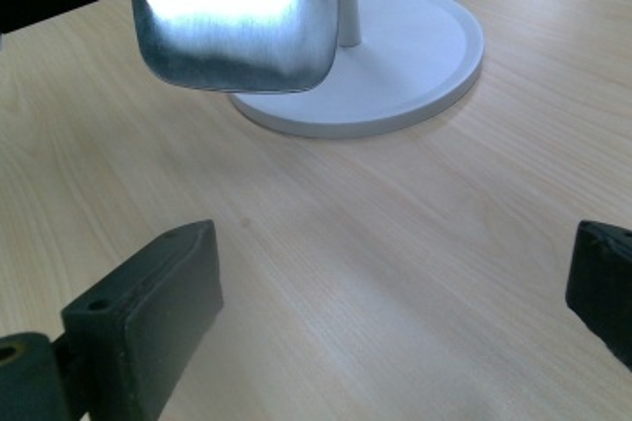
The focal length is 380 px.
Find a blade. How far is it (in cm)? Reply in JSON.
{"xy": [234, 46], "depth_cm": 17.4}
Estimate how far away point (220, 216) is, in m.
0.22
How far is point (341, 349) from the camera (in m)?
0.17
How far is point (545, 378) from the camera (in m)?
0.15
